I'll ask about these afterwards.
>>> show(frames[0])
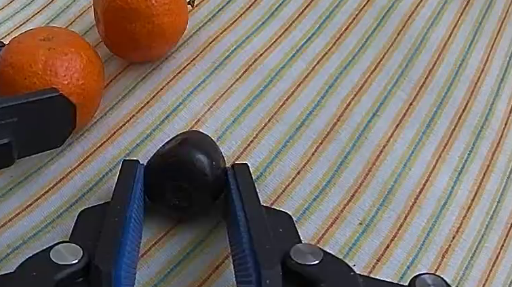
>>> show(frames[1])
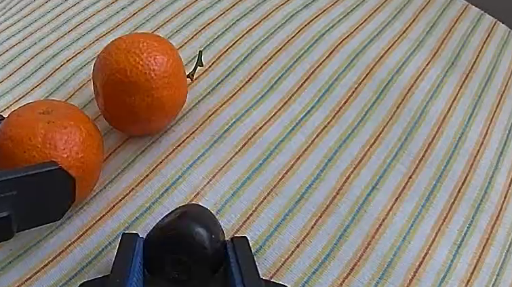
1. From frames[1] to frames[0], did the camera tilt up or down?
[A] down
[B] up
[A]
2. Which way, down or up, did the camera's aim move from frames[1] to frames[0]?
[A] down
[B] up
[A]
